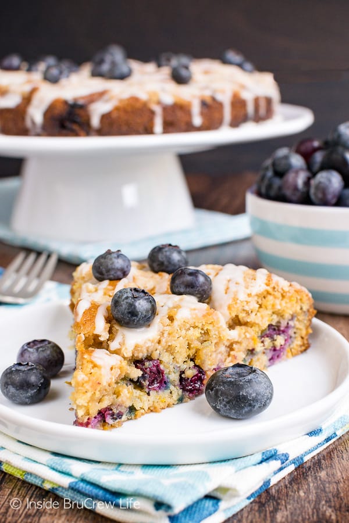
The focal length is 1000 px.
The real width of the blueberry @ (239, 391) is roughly 0.7 inches.
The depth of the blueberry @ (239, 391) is 10.3 inches.
